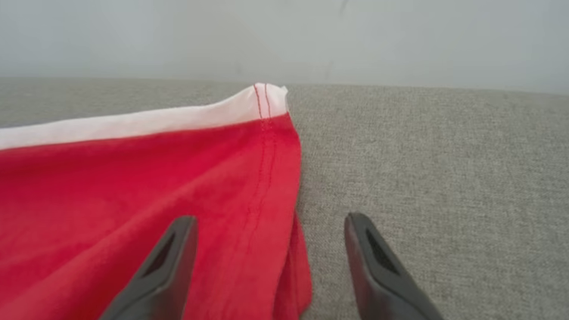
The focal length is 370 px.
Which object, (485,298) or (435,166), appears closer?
(485,298)

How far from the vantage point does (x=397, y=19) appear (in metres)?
0.350

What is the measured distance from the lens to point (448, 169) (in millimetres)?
142

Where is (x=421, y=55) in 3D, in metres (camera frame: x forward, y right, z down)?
(0.361, 0.127, -0.095)

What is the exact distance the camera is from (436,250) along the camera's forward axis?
0.110 m

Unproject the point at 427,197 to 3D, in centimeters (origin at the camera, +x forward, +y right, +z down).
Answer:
(13.0, 5.0, 1.3)

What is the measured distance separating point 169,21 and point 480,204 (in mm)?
377

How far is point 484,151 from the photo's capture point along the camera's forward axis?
5.85 inches

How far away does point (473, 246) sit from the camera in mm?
110

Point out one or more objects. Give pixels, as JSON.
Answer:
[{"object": "garment", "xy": [27, 234]}]

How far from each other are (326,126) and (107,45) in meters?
0.364

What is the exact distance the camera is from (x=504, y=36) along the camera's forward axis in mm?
332

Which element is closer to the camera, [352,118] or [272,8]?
[352,118]

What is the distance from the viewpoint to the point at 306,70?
15.81 inches

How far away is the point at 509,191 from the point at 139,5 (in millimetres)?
399

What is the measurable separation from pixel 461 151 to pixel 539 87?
0.258 m

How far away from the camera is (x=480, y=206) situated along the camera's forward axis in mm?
123
